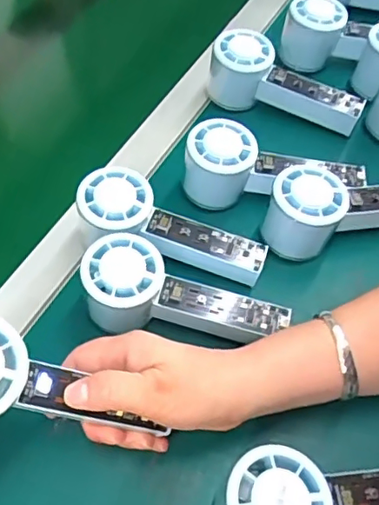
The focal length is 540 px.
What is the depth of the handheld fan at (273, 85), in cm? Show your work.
Endpoints: (210, 66), (366, 101)
Real size ≈ 15.5 cm
Size in the image = √((366 − 210)² + (101 − 66)²) = 160 px
Distance from the camera = focal length × real size ÷ size in the image = 540 × 15.5 ÷ 160 = 52.3 cm
